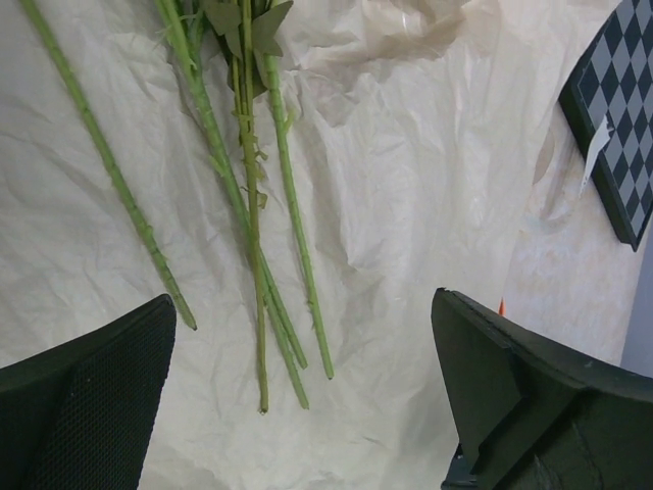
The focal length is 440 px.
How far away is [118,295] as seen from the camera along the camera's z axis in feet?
0.714

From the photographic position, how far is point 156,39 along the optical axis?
206 millimetres

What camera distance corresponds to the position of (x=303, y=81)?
0.841 ft

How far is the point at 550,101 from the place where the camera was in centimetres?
35.8

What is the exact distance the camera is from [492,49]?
12.68 inches

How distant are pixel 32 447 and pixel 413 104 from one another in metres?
0.274

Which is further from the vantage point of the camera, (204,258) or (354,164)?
(354,164)

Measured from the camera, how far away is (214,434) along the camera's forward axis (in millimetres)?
266

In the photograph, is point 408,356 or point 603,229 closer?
point 408,356

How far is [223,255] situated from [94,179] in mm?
79

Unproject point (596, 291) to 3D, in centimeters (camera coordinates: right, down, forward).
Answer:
(36.8, 6.3, 61.2)

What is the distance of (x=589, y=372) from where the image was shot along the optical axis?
0.082m

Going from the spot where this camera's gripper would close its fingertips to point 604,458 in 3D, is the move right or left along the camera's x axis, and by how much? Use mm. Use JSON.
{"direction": "right", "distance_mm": 47}

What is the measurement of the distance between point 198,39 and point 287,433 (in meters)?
0.249

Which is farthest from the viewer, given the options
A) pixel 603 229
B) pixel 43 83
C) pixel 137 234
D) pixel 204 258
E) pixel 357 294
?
pixel 603 229

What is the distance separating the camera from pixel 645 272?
0.737 meters

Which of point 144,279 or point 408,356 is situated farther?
point 408,356

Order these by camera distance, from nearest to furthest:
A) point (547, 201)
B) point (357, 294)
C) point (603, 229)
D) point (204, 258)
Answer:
point (204, 258), point (357, 294), point (547, 201), point (603, 229)

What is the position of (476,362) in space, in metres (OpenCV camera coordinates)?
(0.038, 0.030, 0.112)

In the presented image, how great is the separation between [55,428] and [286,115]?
0.208m

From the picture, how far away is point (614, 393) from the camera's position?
0.216ft

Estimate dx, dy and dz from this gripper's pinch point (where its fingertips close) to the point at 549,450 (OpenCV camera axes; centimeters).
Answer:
(4.6, 1.8, -6.8)

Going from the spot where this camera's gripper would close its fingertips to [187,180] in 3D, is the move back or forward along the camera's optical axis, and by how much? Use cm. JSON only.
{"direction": "forward", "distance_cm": 8.0}

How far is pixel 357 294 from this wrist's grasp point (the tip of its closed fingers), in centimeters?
15.7

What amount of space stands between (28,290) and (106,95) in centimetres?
9.6

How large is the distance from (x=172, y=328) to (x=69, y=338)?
9.8 cm

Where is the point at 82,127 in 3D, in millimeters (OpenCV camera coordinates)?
(-112, -54, 196)
